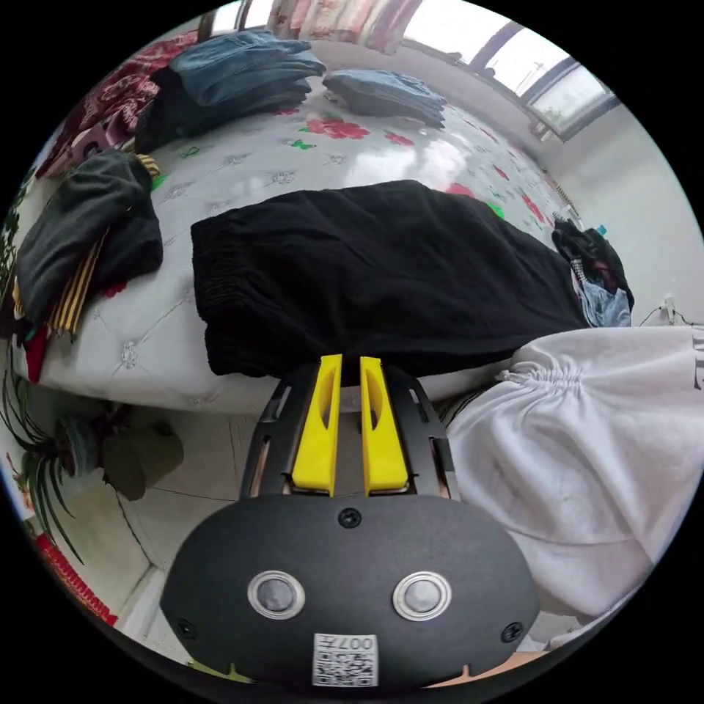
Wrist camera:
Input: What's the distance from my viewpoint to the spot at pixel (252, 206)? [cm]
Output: 18.3 cm
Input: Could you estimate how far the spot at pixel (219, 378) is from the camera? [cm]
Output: 20.1 cm
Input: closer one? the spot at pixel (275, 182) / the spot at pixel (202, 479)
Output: the spot at pixel (275, 182)
